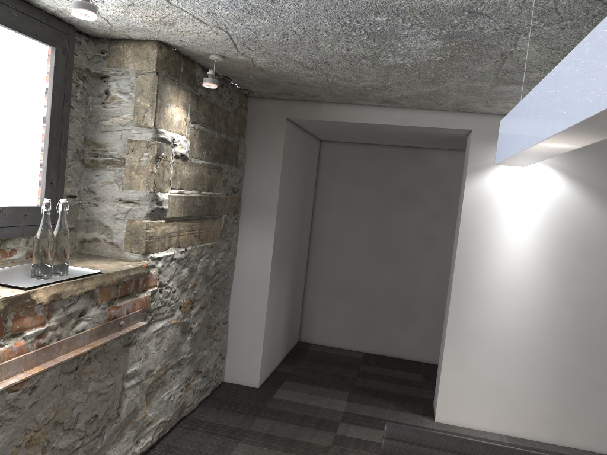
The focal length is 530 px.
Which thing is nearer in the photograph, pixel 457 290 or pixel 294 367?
pixel 457 290

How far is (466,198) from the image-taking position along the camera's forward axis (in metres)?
3.56

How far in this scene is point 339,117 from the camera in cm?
372

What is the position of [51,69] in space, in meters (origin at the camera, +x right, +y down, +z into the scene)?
(-1.12, -0.70, 2.33)

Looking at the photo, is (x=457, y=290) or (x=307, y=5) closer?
(x=307, y=5)

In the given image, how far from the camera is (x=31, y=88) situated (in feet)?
7.38

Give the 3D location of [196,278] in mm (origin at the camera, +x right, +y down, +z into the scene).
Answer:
(-659, 316, 3237)

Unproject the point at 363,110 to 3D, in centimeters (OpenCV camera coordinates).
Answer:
(42, -82, 368)

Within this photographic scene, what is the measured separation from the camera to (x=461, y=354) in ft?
11.9

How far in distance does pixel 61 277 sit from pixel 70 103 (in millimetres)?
900

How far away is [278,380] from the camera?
414 cm

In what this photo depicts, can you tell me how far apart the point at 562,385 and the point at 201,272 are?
249 centimetres

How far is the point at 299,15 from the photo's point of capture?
76.8 inches

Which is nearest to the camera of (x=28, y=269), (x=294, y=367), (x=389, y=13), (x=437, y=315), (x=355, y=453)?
(x=389, y=13)

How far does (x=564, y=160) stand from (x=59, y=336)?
3.11 m

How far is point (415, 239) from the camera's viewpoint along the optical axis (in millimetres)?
4985

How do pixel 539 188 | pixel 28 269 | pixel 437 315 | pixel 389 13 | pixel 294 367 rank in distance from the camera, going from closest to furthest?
pixel 389 13 < pixel 28 269 < pixel 539 188 < pixel 294 367 < pixel 437 315

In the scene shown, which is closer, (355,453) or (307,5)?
(307,5)

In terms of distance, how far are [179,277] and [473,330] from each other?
201 cm

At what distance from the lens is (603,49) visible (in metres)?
0.59

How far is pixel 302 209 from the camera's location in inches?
184

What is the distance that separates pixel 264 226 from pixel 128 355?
158 centimetres

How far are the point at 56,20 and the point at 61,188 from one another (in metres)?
0.75
